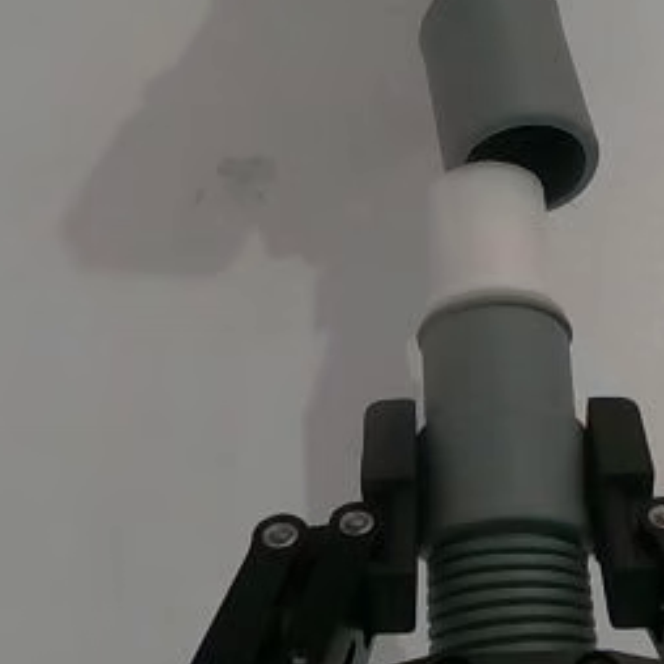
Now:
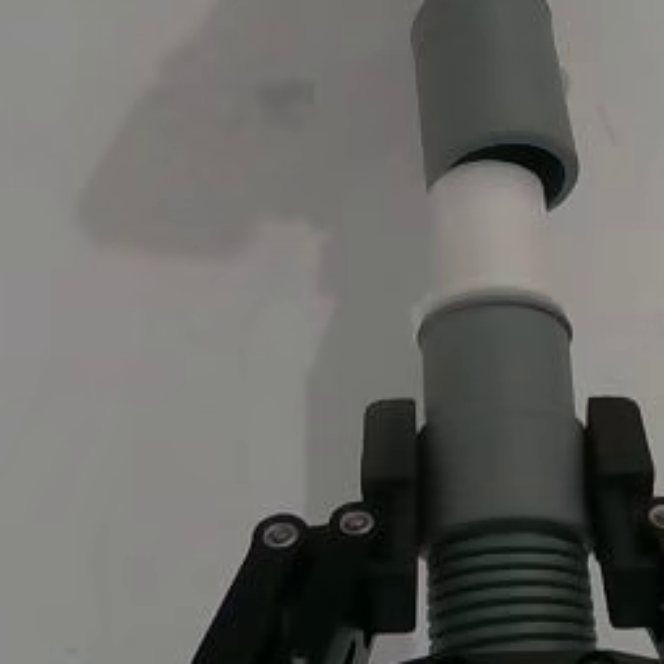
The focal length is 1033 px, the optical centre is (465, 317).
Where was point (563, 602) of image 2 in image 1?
on the gripper
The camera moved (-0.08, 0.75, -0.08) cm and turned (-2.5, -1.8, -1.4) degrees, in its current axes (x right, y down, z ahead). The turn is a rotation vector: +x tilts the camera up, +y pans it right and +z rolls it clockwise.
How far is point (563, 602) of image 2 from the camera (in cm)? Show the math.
Same point in image 1: it moves with the camera, so can't triangulate
Depth by eye ≈ 14.3 cm
